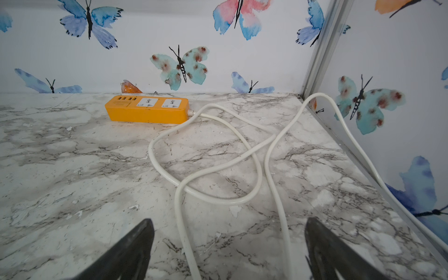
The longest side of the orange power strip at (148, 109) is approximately 6.5 inches.
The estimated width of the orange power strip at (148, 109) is 2.2 inches.
